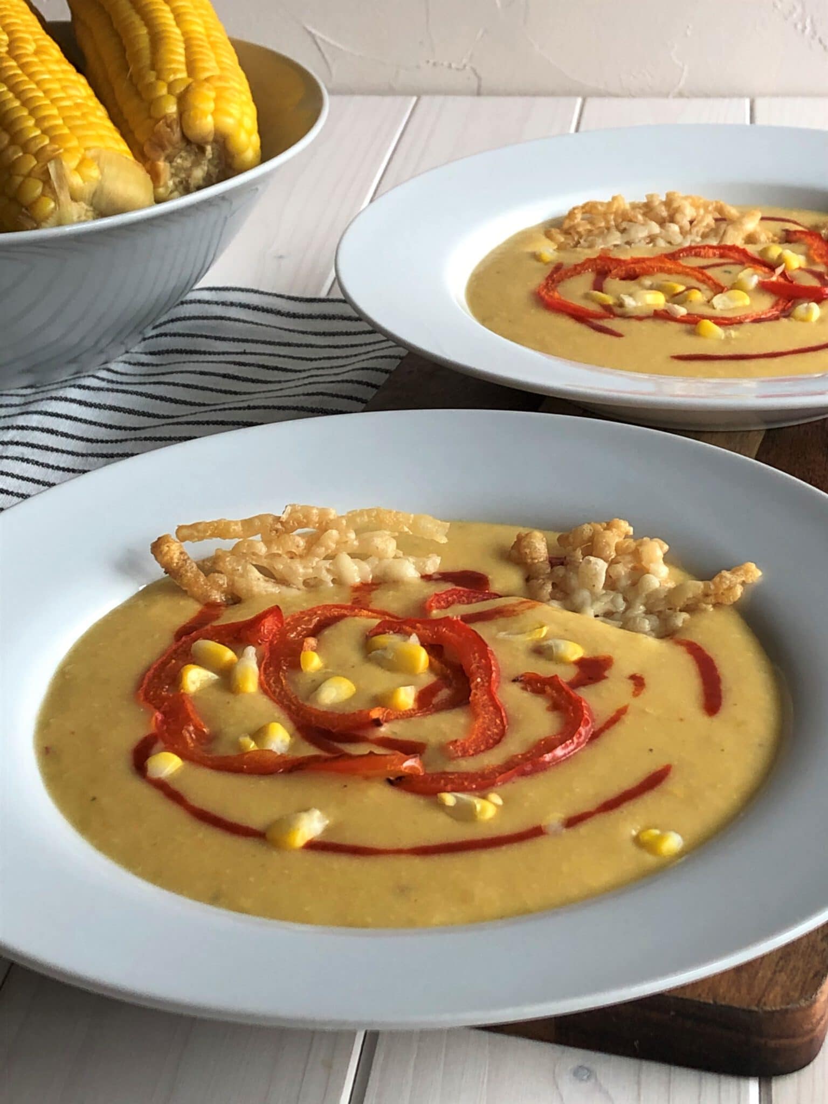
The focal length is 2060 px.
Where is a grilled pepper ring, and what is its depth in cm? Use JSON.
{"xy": [528, 757], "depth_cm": 43.9}
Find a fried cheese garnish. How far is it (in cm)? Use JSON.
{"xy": [298, 551], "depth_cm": 50.9}
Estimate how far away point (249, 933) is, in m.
0.40
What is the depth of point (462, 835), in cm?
42.2
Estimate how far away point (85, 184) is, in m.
0.60
